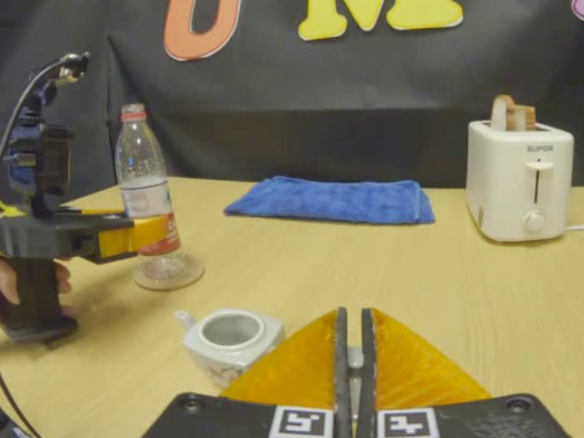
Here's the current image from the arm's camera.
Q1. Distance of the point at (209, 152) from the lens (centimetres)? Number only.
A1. 90.6

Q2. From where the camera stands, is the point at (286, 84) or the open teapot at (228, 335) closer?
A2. open teapot at (228, 335)

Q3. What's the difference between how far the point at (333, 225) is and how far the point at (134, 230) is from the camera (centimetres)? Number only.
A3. 22.3

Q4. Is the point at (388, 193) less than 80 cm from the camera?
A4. Yes

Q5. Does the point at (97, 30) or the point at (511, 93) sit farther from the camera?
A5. point at (97, 30)

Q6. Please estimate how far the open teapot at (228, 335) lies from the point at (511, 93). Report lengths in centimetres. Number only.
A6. 60.4

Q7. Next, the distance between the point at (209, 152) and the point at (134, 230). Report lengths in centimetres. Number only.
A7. 60.4

